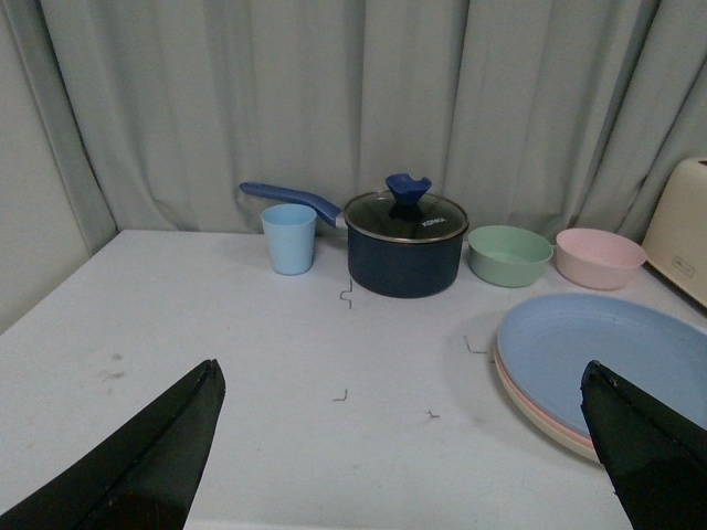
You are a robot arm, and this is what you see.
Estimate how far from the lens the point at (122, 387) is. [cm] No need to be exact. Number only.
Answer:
45
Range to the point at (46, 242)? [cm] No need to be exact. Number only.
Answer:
60
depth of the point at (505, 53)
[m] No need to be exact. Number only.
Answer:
0.55
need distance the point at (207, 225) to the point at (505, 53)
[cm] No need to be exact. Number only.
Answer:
51
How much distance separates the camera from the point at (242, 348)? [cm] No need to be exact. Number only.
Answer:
50
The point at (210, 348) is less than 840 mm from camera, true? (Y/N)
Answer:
Y
